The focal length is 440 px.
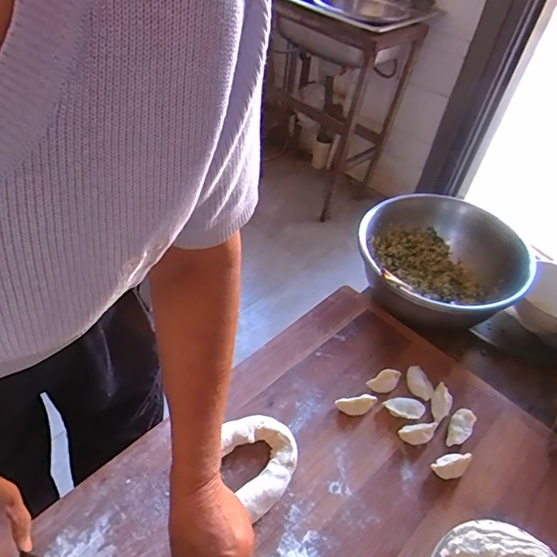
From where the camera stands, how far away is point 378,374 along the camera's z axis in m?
0.60

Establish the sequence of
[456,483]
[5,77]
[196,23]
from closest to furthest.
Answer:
[5,77] < [196,23] < [456,483]

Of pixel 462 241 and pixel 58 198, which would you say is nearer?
pixel 58 198

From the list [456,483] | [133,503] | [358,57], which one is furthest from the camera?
[358,57]

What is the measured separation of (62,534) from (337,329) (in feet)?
1.40

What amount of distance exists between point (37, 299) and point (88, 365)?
0.22 metres

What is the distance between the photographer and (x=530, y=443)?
57.1 centimetres

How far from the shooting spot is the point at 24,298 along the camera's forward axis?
22.8 cm

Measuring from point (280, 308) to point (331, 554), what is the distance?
1.13m

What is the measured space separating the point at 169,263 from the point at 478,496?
0.45 meters

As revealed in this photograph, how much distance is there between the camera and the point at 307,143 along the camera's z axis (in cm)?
209.9

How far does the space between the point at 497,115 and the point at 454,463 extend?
1.37 meters

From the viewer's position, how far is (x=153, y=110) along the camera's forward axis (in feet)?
0.69

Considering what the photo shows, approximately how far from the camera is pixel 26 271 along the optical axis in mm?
221

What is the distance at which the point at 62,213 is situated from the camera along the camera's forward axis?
0.21 meters

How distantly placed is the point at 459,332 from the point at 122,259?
0.60 metres

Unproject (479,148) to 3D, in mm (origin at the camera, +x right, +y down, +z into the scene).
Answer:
(739, -478, 1628)

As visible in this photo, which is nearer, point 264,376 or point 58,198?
point 58,198

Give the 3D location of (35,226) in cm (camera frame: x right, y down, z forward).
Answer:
(-11.6, -2.5, 21.2)

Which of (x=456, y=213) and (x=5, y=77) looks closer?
(x=5, y=77)

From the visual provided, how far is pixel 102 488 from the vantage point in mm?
488

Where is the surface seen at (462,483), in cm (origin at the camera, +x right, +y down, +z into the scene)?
(22.1, 24.6, 53.1)

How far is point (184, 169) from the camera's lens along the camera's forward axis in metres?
0.23
